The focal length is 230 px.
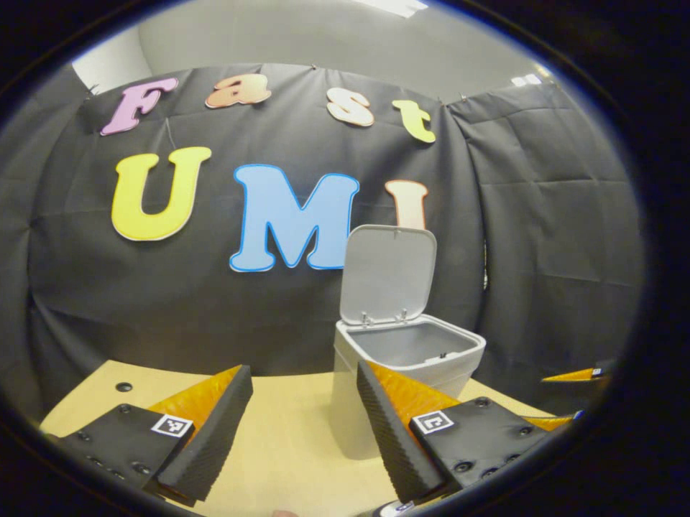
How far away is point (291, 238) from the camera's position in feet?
2.278

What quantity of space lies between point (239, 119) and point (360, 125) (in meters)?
0.471

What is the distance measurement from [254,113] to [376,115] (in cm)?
52.0

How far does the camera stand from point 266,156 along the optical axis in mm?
651

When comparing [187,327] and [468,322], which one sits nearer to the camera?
[187,327]

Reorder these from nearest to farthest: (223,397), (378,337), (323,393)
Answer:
(223,397)
(378,337)
(323,393)

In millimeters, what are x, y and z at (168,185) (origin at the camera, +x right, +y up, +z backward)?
(-537, 272, -530)

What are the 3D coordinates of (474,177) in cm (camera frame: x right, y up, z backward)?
(69.9, 47.2, -99.7)

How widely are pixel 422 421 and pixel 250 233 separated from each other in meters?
0.674

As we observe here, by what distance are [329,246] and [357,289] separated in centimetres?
31.0

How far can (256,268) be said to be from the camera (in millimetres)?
654

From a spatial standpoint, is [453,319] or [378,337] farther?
[453,319]

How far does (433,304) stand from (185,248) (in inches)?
38.22

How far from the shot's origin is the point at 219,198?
23.61 inches

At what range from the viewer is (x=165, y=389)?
0.446 metres

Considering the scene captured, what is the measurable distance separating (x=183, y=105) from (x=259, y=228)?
64.9 cm

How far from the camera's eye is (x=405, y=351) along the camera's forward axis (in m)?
0.513

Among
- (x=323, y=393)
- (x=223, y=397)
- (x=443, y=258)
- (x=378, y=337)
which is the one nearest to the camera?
(x=223, y=397)

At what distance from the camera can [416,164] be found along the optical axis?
90.4 cm

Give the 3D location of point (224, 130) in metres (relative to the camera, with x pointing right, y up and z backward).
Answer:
(-0.378, 0.504, -0.586)

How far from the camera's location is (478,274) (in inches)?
40.45

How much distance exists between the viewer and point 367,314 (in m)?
0.480
